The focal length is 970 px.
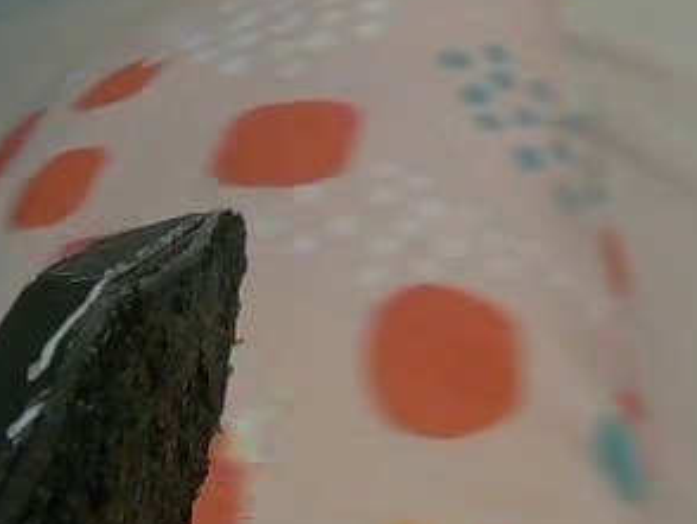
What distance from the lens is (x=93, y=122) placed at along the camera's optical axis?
0.450m

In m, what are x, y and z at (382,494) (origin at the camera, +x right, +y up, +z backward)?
(0.011, -0.068, -0.297)

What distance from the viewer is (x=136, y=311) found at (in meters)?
0.081

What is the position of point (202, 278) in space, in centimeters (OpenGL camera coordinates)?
(-1.4, -0.2, -9.9)

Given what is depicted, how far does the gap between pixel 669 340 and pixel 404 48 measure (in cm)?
20.0

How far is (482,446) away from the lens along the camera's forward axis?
1.021ft

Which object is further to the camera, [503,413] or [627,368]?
[627,368]

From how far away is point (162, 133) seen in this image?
1.393ft

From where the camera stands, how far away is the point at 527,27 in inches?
19.77

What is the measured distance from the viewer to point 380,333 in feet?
1.086

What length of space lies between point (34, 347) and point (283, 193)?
0.990ft

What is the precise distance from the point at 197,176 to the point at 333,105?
64 mm

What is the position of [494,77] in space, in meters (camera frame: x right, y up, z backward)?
(0.068, 0.085, -0.443)

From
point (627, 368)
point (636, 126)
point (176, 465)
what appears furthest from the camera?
point (636, 126)

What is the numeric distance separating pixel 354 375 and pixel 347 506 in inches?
1.70

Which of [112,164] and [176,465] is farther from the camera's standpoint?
[112,164]

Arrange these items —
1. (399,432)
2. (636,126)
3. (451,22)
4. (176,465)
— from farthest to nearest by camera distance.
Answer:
(636,126), (451,22), (399,432), (176,465)

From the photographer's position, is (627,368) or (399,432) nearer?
(399,432)

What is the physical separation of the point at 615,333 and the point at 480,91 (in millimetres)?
123

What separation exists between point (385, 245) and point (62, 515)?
0.287m

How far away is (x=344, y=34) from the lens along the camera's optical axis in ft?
1.490

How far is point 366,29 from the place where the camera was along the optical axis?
0.455 m

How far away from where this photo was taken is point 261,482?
297 mm
